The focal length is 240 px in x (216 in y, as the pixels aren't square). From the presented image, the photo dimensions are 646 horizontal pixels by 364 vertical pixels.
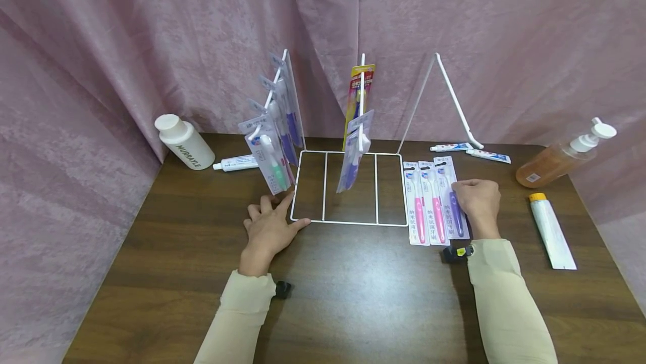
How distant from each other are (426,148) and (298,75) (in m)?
0.38

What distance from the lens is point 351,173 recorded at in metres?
0.41

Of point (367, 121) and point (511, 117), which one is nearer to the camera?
point (367, 121)

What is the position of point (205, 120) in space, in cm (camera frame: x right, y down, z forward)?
(-31.3, -17.1, 63.0)

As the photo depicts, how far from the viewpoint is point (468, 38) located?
1.268ft

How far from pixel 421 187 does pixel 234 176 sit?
1.493 feet

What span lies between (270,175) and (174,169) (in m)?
0.35

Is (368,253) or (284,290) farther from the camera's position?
(368,253)

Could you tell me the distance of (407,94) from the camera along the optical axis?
504 mm

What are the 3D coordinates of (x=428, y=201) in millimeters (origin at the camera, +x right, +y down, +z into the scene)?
(231, 52, 550)

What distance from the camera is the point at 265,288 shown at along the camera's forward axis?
0.39 metres

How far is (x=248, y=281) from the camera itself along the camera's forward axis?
1.245 ft

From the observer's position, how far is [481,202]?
44.5 centimetres

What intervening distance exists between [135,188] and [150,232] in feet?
0.40

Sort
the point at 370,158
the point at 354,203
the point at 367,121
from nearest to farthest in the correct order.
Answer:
the point at 367,121 < the point at 354,203 < the point at 370,158

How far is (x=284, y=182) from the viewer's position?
45.1cm

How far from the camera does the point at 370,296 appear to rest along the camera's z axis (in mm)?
452

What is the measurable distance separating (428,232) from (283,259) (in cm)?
30.8

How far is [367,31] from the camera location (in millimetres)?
396

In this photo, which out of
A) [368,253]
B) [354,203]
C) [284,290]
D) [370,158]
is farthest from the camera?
[370,158]

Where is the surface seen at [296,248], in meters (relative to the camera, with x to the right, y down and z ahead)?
(-0.062, 0.156, 0.509)

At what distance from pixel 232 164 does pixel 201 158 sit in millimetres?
74
